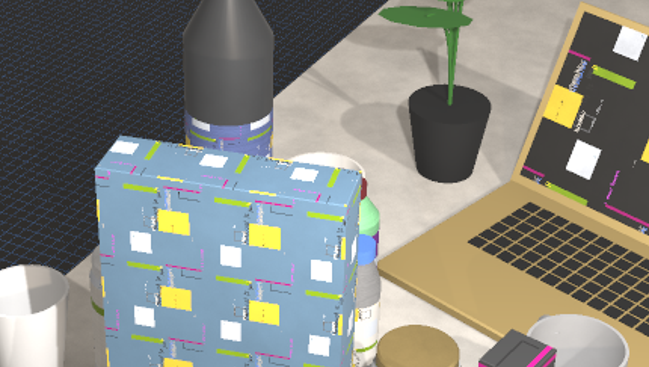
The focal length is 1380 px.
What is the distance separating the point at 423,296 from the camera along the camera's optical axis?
4.513 ft

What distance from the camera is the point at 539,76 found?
1802 millimetres

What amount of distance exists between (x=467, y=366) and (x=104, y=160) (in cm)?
43.4

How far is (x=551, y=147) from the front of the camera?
152.8 centimetres

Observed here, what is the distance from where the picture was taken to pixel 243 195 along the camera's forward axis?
1014 mm

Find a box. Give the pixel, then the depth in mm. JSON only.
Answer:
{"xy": [230, 311], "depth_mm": 1073}

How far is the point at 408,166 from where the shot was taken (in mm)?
1598

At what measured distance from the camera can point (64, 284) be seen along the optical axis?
1.237 m

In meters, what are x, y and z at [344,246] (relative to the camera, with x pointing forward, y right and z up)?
(1.016, 0.015, -0.046)

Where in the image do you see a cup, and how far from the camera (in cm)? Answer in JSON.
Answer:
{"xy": [30, 337], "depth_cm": 120.7}

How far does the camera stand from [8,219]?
2.767 metres

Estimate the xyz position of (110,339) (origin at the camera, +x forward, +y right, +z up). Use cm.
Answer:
(111.6, -16.9, -12.3)

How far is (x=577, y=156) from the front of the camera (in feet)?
4.947
